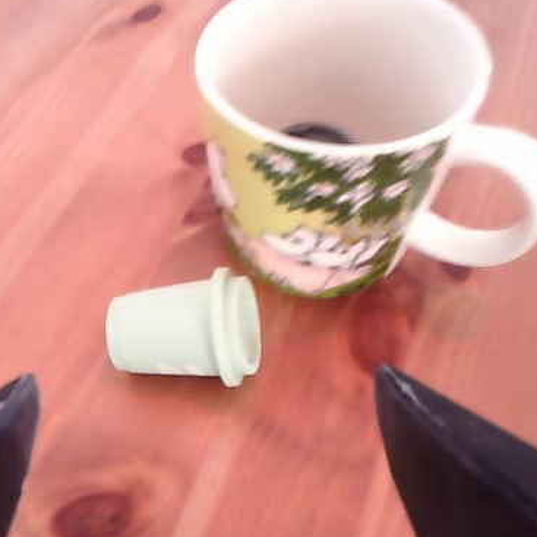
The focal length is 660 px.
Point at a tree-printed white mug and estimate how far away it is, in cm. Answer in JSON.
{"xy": [366, 56], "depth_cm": 22.1}
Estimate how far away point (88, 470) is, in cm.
20.0
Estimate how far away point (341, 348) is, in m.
0.220
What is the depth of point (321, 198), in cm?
18.3
